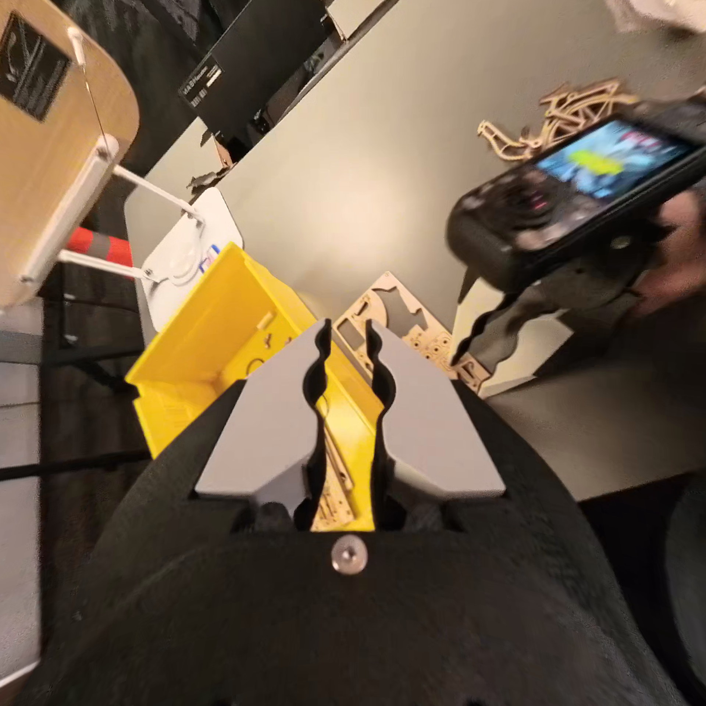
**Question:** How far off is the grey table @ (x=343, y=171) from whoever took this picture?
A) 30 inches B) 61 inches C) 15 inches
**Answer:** C

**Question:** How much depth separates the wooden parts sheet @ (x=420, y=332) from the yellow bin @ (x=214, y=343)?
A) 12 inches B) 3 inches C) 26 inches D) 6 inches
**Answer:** B

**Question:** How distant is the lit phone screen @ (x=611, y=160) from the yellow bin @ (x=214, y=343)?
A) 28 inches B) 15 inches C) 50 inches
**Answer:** B

